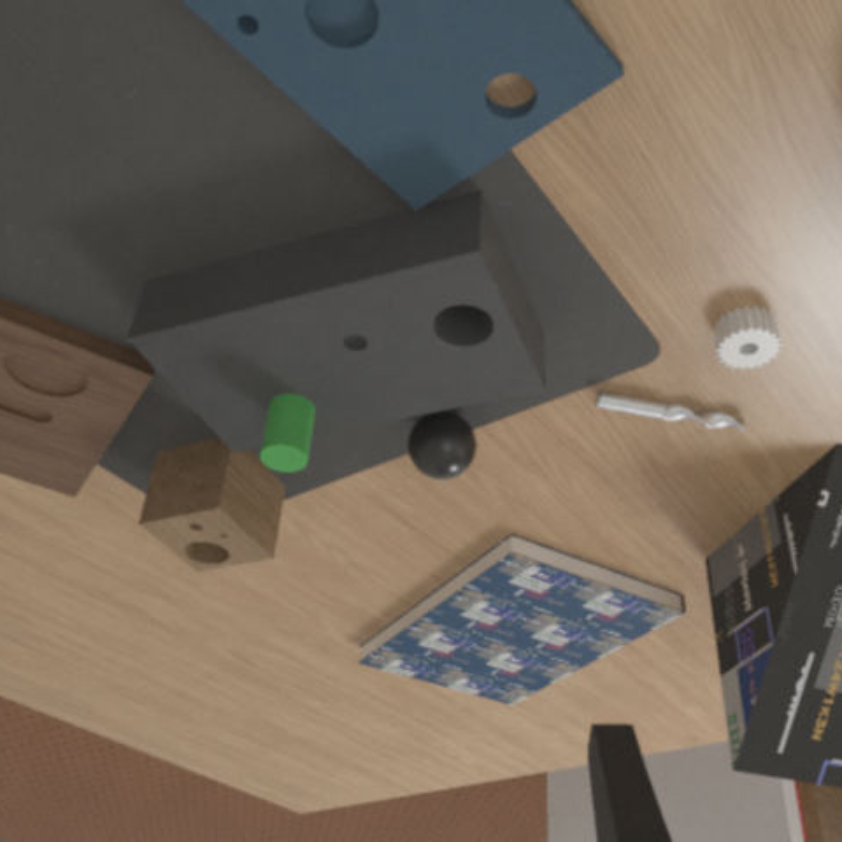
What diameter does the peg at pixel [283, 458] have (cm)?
2.4

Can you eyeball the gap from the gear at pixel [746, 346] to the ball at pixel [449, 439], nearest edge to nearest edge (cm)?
14.2

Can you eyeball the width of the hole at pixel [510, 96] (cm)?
2.1

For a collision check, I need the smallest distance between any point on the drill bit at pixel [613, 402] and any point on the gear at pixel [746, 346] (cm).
4.9

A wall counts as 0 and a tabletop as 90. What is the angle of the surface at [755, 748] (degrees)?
46

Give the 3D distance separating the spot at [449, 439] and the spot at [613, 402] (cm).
9.3

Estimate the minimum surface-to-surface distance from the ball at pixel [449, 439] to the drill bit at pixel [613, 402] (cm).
7.0

